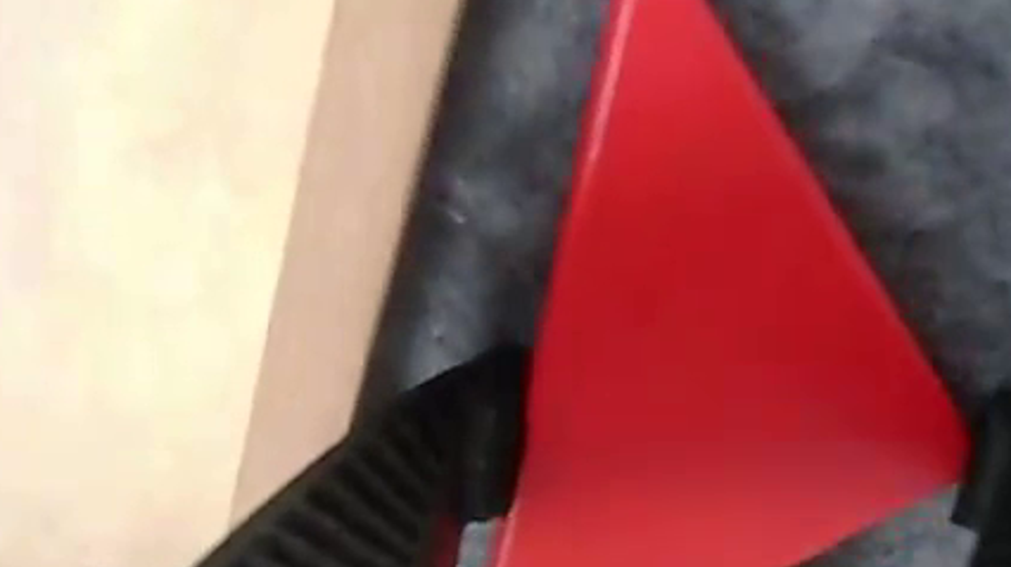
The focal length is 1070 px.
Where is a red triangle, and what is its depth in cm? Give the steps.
Position in the image: (739, 404)
Edge pixels: (547, 317), (951, 403)
Span in pixels = sqrt((951 - 547)^2 + (403 - 317)^2) = 413 px
True span ≈ 4.2 cm
Distance from the camera = focal length * true span / span in pixels = 1070 * 4.2 / 413 = 10.9 cm
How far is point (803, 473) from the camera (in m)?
0.111
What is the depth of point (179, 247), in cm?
11.1
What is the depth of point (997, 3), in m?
0.098
